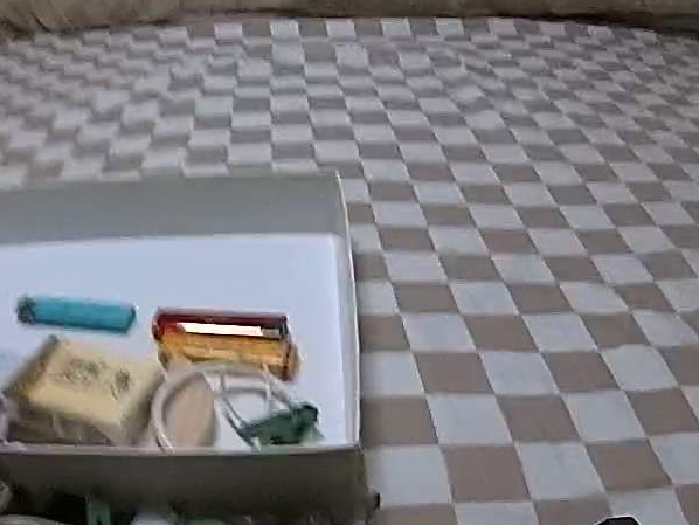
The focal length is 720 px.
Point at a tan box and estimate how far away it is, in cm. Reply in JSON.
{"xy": [81, 386], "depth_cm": 36.2}
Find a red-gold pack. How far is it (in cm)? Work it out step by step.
Position in the image: (227, 337)
Edge pixels: (154, 339), (296, 348)
Apparent size = √((296 - 154)² + (348 - 339)²) = 142 px
Actual size ≈ 8.4 cm
Distance = focal length · actual size / apparent size = 720 · 8.4 / 142 = 42.6 cm
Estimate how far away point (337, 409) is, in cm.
38.4
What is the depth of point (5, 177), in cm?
65.4
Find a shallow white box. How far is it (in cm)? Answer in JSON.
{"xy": [154, 202], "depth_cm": 52.8}
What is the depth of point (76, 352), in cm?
38.6
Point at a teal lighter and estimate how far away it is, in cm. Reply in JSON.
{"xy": [75, 310], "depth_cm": 44.9}
